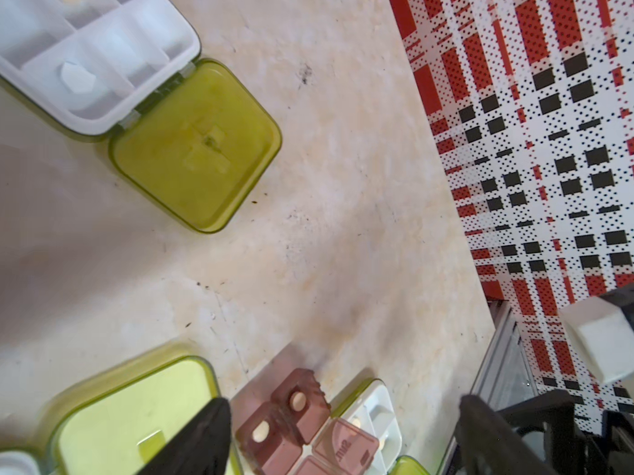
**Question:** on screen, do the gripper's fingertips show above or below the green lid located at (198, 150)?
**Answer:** Below.

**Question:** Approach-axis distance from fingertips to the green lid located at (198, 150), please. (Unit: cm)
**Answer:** 13.4 cm.

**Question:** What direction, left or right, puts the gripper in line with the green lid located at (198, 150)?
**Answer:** Left.

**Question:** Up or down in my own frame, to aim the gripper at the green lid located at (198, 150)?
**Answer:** Up.

